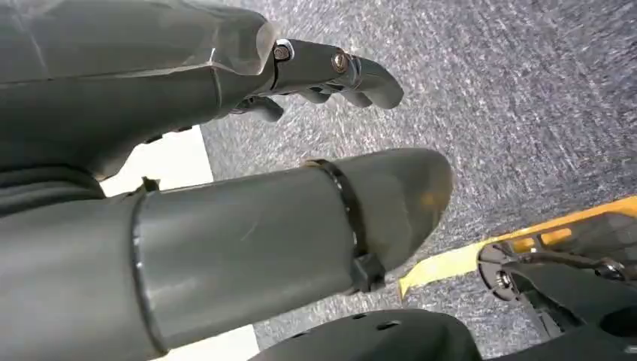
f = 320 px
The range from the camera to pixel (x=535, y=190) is 47.4 cm.
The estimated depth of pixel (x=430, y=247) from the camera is 59.5 cm.
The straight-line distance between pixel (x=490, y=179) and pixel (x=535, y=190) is 6.4 cm.
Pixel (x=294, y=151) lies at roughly 81.2 cm from the camera.
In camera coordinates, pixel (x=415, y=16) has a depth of 57.5 cm.
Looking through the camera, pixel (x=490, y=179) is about 51.4 cm away.
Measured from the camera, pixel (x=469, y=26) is 51.6 cm away.
